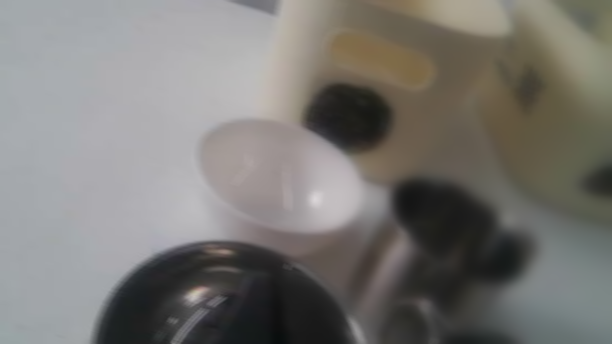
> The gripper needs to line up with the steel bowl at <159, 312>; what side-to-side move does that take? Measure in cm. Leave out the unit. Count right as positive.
-5.2
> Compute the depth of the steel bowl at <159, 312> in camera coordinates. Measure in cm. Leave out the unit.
24.6
